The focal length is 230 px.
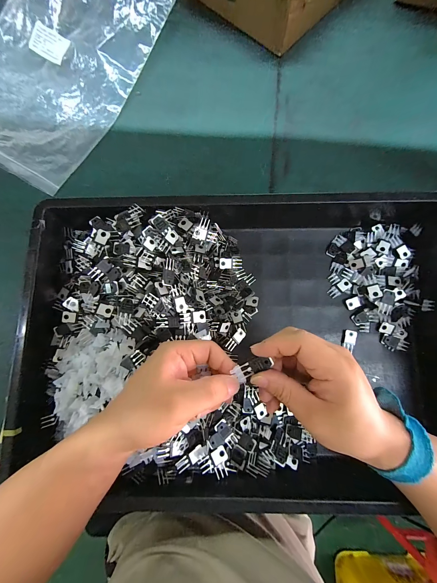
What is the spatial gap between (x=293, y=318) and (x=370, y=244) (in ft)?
0.517

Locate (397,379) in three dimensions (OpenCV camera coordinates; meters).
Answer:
(0.255, 0.126, 0.322)

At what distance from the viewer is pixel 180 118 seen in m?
0.411

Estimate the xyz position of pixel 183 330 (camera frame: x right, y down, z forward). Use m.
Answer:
(-0.044, 0.050, 0.289)

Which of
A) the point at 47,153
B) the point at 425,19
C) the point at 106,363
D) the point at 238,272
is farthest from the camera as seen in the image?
the point at 425,19

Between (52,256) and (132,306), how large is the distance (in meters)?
0.146

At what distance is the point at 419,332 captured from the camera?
31.7 cm

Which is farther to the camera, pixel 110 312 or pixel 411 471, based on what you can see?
pixel 110 312

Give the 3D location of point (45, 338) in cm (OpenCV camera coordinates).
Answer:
(-23.2, 6.3, 30.3)

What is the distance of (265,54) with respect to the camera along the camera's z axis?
41.8 cm

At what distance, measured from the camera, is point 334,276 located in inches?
13.58

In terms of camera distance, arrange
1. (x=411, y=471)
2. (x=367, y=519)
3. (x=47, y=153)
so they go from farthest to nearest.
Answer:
(x=367, y=519)
(x=47, y=153)
(x=411, y=471)

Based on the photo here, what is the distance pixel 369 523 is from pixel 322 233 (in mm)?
1172

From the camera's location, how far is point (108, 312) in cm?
28.8

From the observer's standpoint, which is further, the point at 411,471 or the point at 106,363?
the point at 106,363

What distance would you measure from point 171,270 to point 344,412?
22.7 cm

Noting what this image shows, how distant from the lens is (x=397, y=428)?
194 mm

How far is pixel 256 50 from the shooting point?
418mm

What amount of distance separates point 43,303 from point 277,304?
32.4 centimetres

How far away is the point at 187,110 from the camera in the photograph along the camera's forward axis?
0.411 metres

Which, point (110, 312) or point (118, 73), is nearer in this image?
point (110, 312)

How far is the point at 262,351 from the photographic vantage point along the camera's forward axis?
0.646ft

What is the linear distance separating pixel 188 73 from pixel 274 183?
0.871 ft
